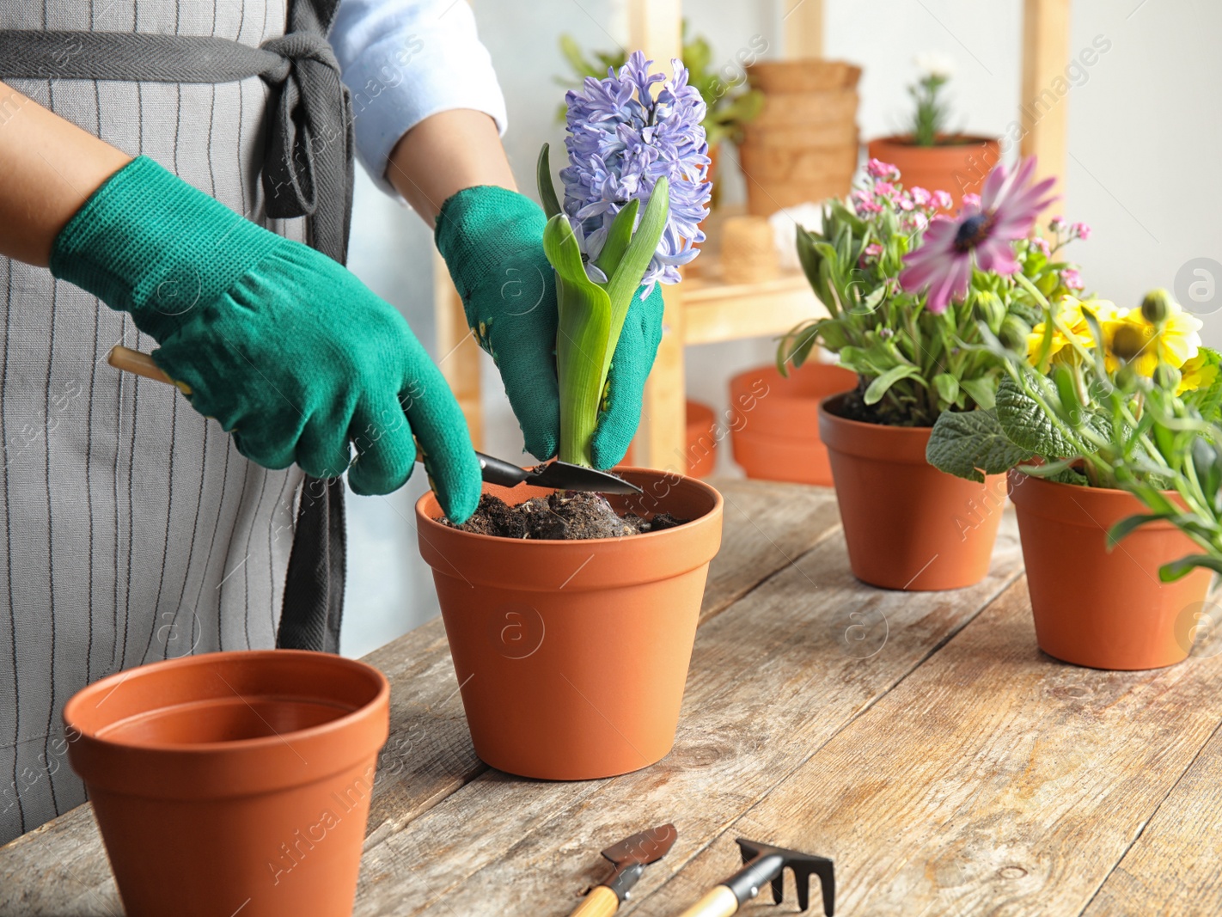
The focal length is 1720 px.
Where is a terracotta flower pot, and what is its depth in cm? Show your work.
Pixel: (575, 632)
Opposite edges: (479, 756), (696, 481)
Apparent size = √((696 − 479)² + (756 − 481)²) = 350 px
Physical size ≈ 14.9 cm
Distance = focal length × physical size / apparent size = 1720 × 14.9 / 350 = 73.2 cm
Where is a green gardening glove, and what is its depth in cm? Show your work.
Pixel: (270, 339)
Opposite edges: (88, 202), (476, 491)
Apparent size = √((476 − 88)² + (491 − 202)²) = 484 px
Physical size ≈ 19.7 cm
Distance = focal length × physical size / apparent size = 1720 × 19.7 / 484 = 70.0 cm
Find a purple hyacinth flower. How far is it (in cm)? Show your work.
Pixel: (636, 161)
Opposite edges: (630, 57), (646, 293)
Apparent size = √((646 − 630)² + (293 − 57)²) = 237 px
Physical size ≈ 10.1 cm
Distance = focal length × physical size / apparent size = 1720 × 10.1 / 237 = 73.3 cm
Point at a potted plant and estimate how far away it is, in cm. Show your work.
Pixel: (619, 590)
Opposite edges: (553, 777), (641, 57)
Apparent size = √((641 − 553)² + (777 − 57)²) = 725 px
Physical size ≈ 30.9 cm
Distance = focal length × physical size / apparent size = 1720 × 30.9 / 725 = 73.3 cm
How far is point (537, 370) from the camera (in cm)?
81.1
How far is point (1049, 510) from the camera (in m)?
0.83
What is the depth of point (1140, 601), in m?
0.83
